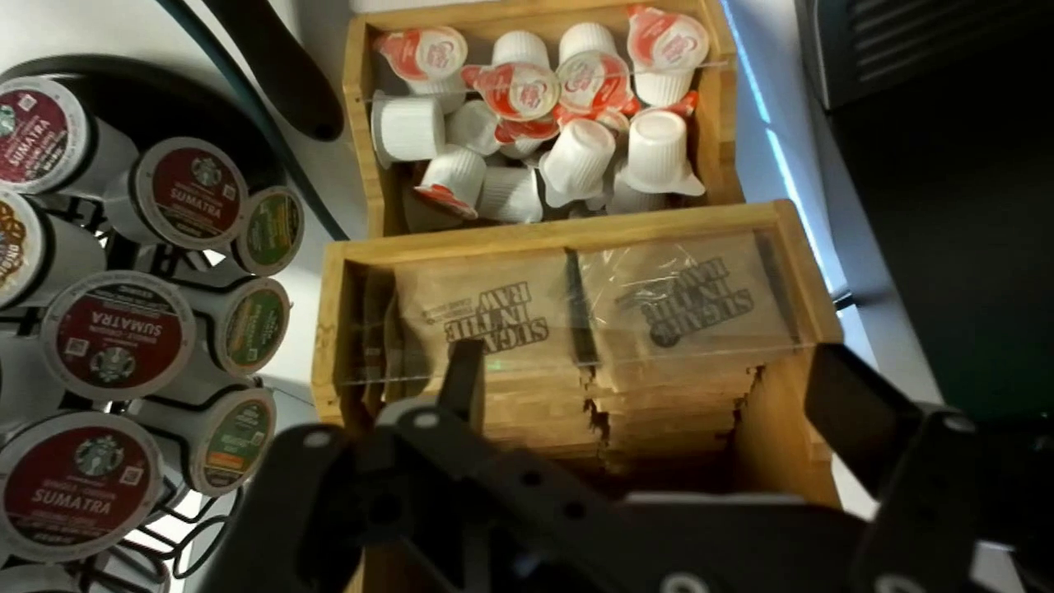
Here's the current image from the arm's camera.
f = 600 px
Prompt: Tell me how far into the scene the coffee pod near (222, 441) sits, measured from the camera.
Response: 263 millimeters

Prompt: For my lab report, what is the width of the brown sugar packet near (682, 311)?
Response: 66 millimeters

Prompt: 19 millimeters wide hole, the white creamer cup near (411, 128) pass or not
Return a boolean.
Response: false

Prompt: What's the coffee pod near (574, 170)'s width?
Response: 31 millimeters

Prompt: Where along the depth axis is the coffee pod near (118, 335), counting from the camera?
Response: 230 millimeters

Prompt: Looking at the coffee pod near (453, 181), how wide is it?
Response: 28 millimeters

